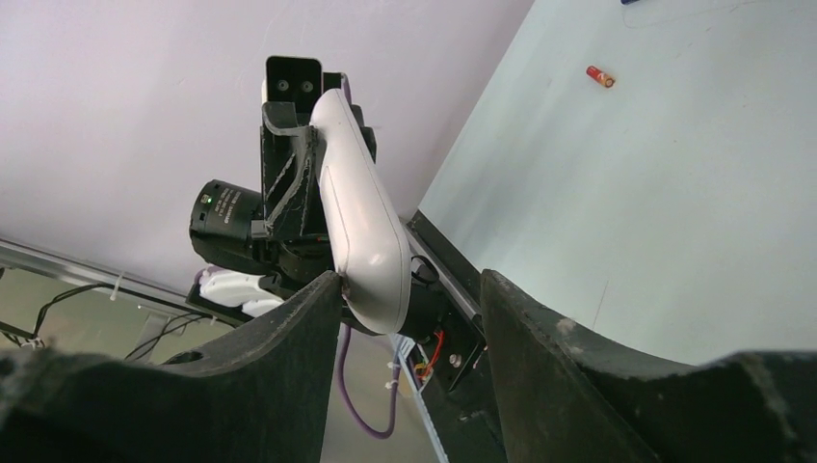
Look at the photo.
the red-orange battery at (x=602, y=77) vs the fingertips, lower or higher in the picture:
higher
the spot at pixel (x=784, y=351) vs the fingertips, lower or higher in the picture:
lower
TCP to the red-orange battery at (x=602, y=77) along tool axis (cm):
30.7
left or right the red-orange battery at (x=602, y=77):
right
